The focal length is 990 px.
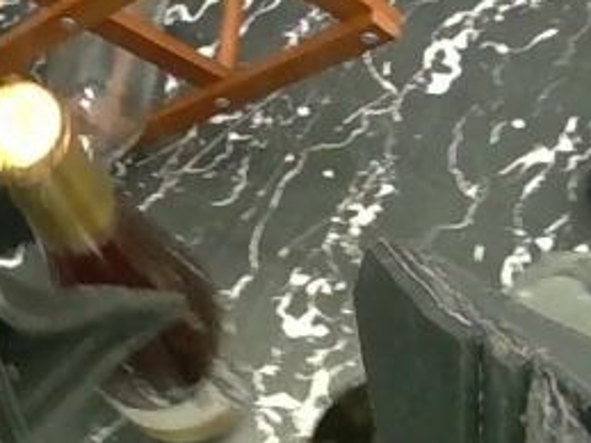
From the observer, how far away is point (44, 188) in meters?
0.295

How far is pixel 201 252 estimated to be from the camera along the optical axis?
0.617 meters

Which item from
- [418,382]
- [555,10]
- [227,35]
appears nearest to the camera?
[418,382]

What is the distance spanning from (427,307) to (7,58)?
1.519ft

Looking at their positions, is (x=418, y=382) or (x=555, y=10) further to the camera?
(x=555, y=10)

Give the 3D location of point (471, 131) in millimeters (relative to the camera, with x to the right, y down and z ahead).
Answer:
(110, -59, 657)

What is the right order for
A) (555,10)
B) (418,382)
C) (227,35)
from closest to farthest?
(418,382), (227,35), (555,10)

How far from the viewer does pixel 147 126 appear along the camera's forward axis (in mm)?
587

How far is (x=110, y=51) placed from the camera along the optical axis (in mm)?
568

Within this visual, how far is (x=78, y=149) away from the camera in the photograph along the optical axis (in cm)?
30.2

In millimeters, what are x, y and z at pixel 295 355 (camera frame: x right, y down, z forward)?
(-2, 77, 591)

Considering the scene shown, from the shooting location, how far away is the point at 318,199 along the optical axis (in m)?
0.634

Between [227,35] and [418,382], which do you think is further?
[227,35]

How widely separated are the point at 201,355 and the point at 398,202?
0.219m

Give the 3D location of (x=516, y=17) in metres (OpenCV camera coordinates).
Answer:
(0.148, -0.140, 0.695)

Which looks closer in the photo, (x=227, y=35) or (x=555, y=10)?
(x=227, y=35)

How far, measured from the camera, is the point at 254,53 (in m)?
0.680

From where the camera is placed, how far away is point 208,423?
53.5cm

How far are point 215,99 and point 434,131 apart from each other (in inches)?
6.40

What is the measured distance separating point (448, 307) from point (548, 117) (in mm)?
570

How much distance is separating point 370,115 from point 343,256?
0.102 meters

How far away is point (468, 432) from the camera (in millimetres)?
108

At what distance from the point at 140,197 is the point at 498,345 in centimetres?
54.4
